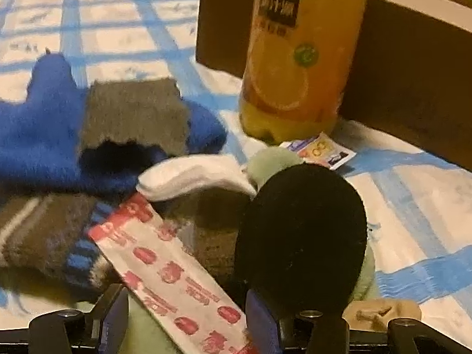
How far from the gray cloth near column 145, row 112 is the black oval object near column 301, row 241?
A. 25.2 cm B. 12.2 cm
B

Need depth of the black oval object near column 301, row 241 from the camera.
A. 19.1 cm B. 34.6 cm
A

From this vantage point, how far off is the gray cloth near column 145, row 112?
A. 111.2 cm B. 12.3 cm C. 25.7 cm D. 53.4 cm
C

